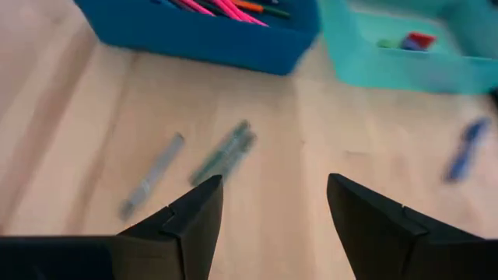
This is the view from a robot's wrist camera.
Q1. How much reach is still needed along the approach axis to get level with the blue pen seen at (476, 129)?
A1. 8.4 inches.

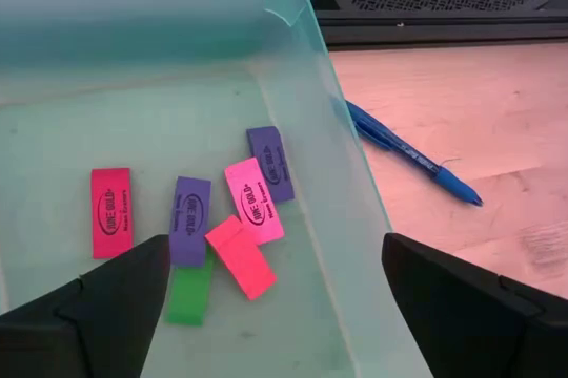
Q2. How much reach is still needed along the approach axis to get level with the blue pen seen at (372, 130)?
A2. 5.6 inches.

